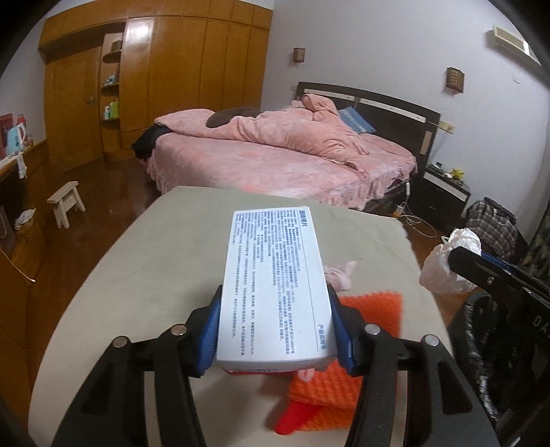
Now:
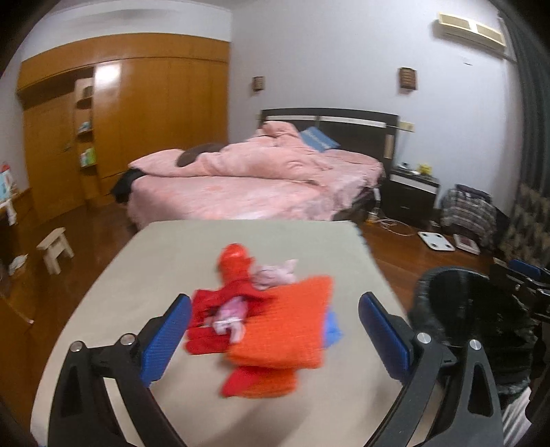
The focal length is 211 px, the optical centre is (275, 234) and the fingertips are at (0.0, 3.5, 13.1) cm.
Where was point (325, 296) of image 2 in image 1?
[397, 320]
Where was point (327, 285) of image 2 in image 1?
[398, 305]
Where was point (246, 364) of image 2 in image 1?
[305, 402]
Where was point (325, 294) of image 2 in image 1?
[397, 317]
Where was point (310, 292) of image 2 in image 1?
[381, 311]
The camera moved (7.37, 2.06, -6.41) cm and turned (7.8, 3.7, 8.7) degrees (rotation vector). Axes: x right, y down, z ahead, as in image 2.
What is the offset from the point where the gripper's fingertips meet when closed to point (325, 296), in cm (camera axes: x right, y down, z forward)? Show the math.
In image 1: (397, 320)
Lens distortion: too large to triangulate
Estimated depth ≈ 24.6 cm
Right of the camera ≈ 6.2 cm
Down from the camera ≈ 7.7 cm
From the fingertips = (right, down, depth) - fingertips = (6.2, 7.7, 24.6) - (0.0, 3.5, 13.1) = (6.2, 4.2, 11.5) cm
Is that point where the fingertips would close? no
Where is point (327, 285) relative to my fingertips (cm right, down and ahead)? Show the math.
In image 1: (398, 305)
Lens distortion: too large to triangulate
Estimated depth ≈ 26.7 cm
Right of the camera ≈ 6.9 cm
Down from the camera ≈ 6.7 cm
From the fingertips = (right, down, depth) - fingertips = (6.9, 6.7, 26.7) - (0.0, 3.5, 13.1) = (6.9, 3.2, 13.6) cm
Is that point where the fingertips would close? no
